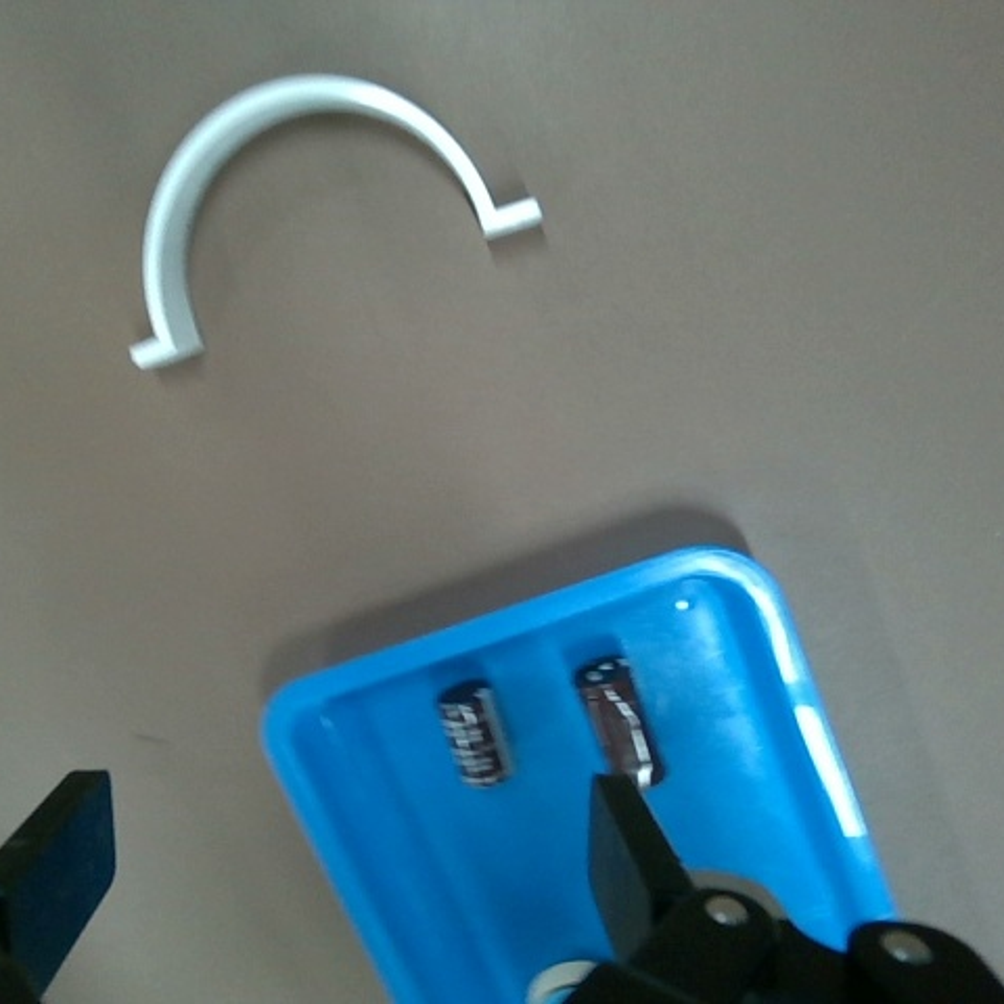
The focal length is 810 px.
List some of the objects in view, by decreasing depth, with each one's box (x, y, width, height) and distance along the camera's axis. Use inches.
blue plastic tray: [264, 548, 629, 456], 18.1 in
black battery: [437, 680, 73, 106], 15.7 in
black battery: [573, 653, 92, 136], 15.0 in
white curved handle: [130, 75, 412, 295], 14.2 in

